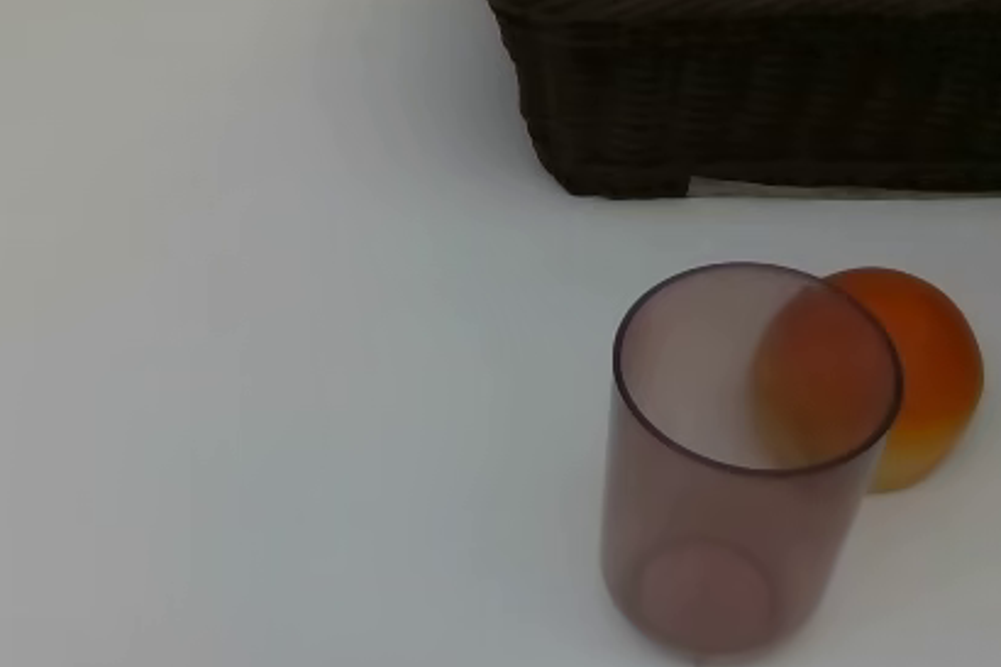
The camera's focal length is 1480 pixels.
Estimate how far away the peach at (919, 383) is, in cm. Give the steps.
Real size ≈ 6.0 cm
Edges: (894, 269), (937, 462)
Size in the image = √((937 - 894)² + (462 - 269)²) = 198 px
Distance from the camera = focal length · real size / size in the image = 1480 · 6.0 / 198 = 44.8 cm
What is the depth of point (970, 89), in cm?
47.8
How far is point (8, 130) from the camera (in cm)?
56.2
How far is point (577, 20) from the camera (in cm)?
44.0
